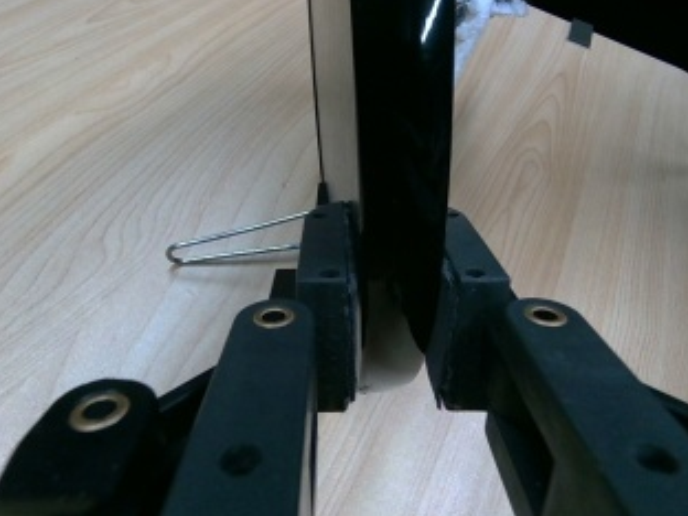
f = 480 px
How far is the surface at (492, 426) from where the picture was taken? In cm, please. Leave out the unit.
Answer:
8.1
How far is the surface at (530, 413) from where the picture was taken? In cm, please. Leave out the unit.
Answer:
7.1
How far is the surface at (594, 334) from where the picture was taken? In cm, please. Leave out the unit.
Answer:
7.2
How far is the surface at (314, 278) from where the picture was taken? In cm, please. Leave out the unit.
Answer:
8.2
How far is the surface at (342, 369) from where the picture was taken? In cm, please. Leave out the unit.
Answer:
8.5
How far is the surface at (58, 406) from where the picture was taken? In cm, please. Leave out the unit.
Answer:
6.1
